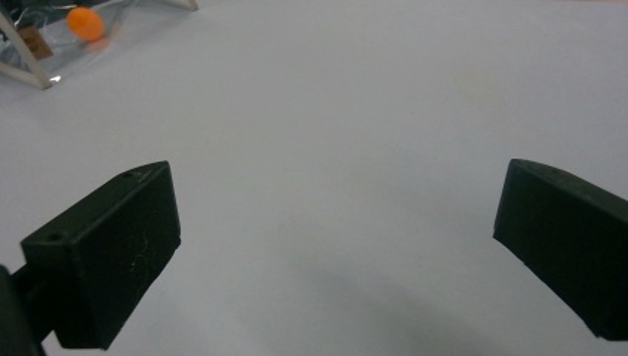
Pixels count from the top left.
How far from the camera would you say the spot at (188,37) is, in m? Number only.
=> 0.394
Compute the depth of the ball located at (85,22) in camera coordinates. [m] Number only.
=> 0.421
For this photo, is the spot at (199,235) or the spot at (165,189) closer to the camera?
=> spot at (165,189)
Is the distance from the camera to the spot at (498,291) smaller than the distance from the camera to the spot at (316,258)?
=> yes
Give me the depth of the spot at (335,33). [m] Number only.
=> 0.333
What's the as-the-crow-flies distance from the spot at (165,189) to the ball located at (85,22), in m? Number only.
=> 0.475
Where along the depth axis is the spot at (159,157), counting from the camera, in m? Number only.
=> 0.234
